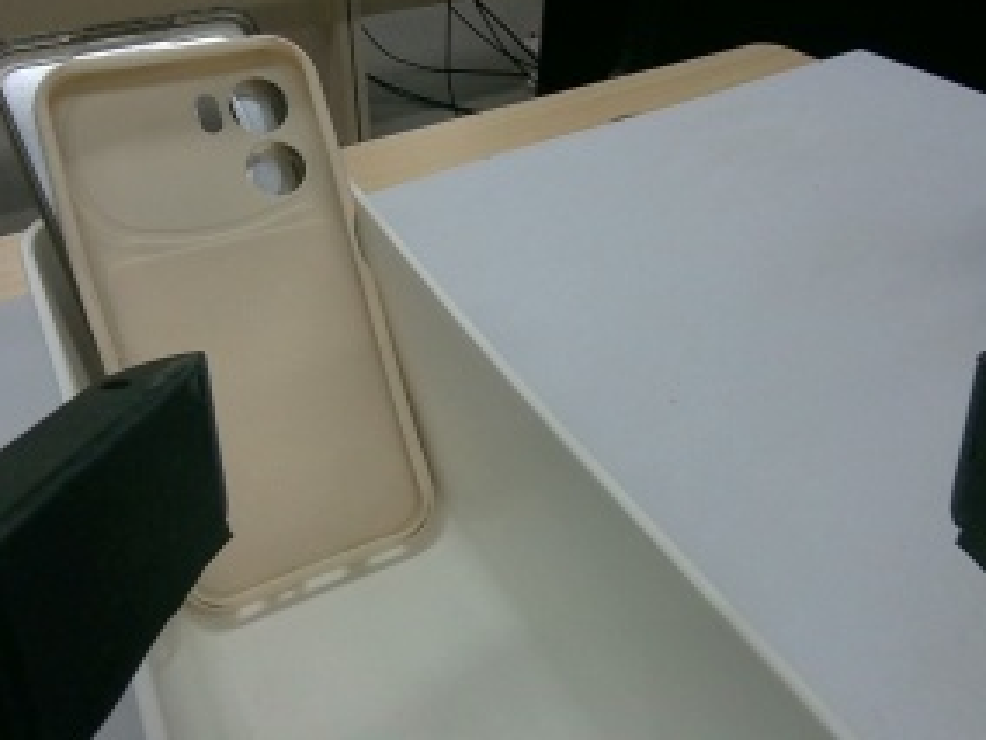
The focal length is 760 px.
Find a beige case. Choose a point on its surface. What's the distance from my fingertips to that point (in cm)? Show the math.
Where the fingertips would meet: pixel (591, 373), depth ≈ 11.4 cm
Beige case: pixel (216, 262), depth ≈ 23.8 cm
Ahead = object depth - fingertip depth = 23.8 - 11.4 = 12.4 cm
Right of the fingertips ≈ -10.8 cm
Down from the fingertips ≈ -2.7 cm
Distance = √(ahead² + right² + down²) = √(12.4² + (-10.8)² + (-2.7)²) = 16.7 cm
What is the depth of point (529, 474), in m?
0.19
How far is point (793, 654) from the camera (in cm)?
23.0
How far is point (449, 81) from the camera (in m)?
2.15
